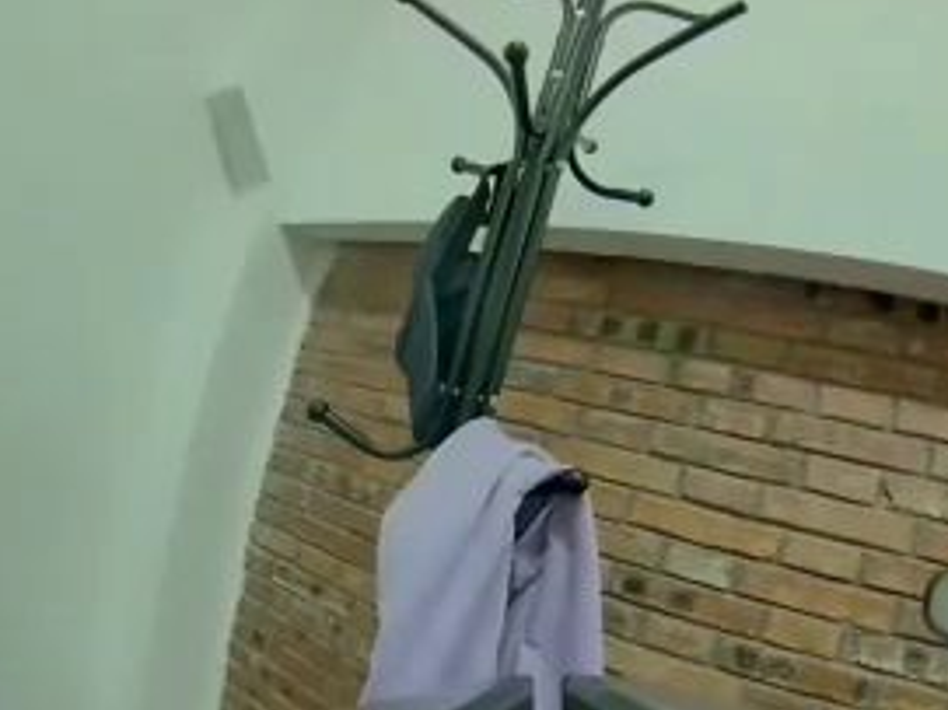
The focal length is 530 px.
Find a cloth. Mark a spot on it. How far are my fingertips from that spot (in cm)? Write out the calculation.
Where the fingertips would meet: at (567, 670), depth ≈ 11.0 cm
Cloth: at (480, 603), depth ≈ 36.4 cm
Ahead = object depth − fingertip depth = 36.4 − 11.0 = 25.4 cm
Right of the fingertips ≈ -4.3 cm
Down from the fingertips ≈ 7.2 cm
Total distance = √(ahead² + right² + down²) = √(25.4² + (-4.3)² + 7.2²) = 26.7 cm
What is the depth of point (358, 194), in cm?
98.1
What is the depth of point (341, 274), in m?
1.158
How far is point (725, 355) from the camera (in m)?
0.805
